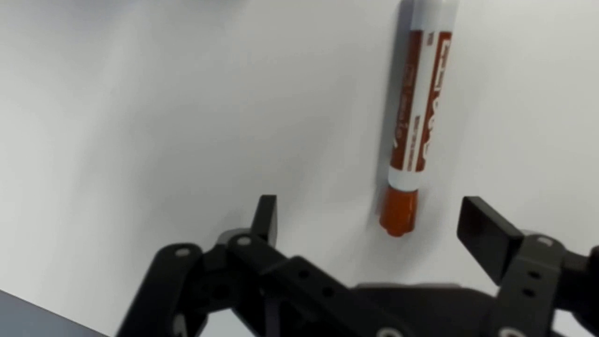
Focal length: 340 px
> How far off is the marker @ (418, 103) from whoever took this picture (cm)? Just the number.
15.8
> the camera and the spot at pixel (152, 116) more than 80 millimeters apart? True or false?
True.
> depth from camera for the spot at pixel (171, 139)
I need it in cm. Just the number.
18.5
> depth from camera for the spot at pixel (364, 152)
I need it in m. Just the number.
0.179
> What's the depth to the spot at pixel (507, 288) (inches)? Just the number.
3.4
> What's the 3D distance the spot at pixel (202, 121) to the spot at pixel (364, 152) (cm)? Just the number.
8.6
